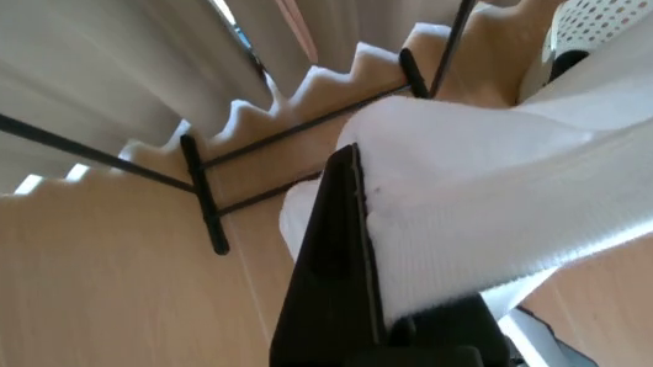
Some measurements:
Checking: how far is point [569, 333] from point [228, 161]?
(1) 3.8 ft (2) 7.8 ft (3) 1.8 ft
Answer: 1
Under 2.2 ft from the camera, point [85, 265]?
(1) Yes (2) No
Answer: 2
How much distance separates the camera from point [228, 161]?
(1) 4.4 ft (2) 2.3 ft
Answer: 1
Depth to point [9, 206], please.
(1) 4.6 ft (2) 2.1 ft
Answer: 1
